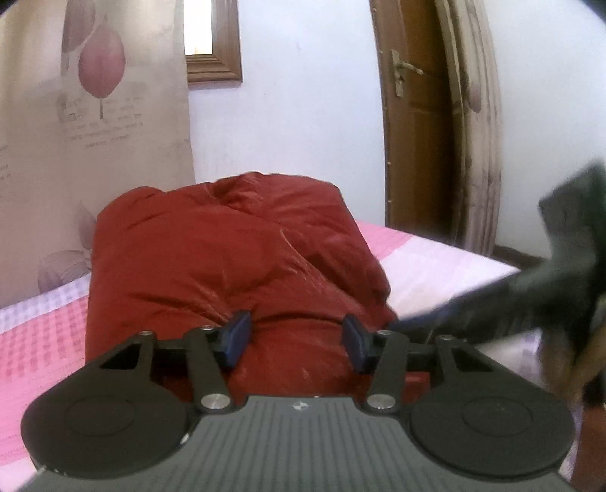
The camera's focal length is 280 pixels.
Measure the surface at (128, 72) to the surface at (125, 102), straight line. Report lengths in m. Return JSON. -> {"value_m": 0.052}
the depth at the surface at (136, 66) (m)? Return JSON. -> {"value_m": 0.329}
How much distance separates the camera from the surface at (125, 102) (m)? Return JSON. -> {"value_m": 0.339}
